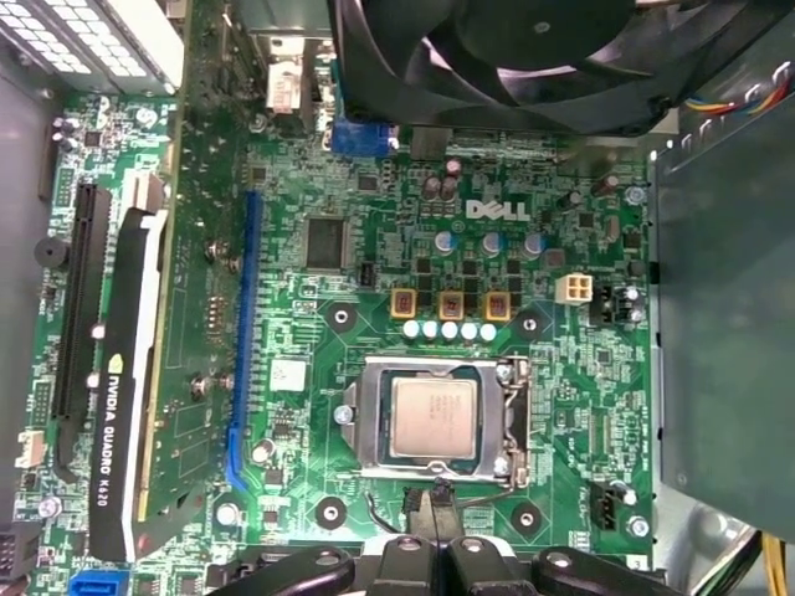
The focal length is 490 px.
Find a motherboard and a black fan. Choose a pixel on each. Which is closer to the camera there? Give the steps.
Motherboard: at (390, 317), depth ≈ 19.4 cm
Black fan: at (462, 83), depth ≈ 14.3 cm
Comparison: 14.3 < 19.4
Closer: black fan
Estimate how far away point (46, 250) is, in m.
0.187
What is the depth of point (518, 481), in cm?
18.7
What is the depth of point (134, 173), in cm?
19.8
